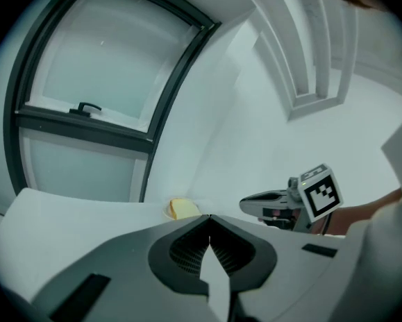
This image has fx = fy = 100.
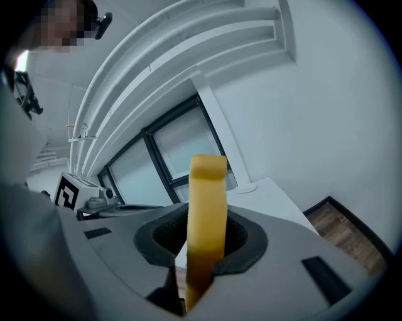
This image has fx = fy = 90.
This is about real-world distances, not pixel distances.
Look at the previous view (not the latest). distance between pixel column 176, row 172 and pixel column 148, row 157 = 32 centimeters
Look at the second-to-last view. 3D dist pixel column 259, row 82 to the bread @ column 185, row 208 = 72 centimeters
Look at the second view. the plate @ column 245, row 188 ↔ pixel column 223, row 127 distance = 50 centimeters
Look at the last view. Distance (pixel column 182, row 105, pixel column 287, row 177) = 126 centimeters
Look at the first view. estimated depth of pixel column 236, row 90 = 40 centimeters
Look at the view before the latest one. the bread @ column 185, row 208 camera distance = 37 centimeters
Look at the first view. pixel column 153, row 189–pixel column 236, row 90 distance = 61 centimeters
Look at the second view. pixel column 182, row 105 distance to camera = 99 centimeters
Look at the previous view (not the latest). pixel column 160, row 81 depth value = 47 centimeters
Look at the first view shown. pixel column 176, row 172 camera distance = 38 centimeters
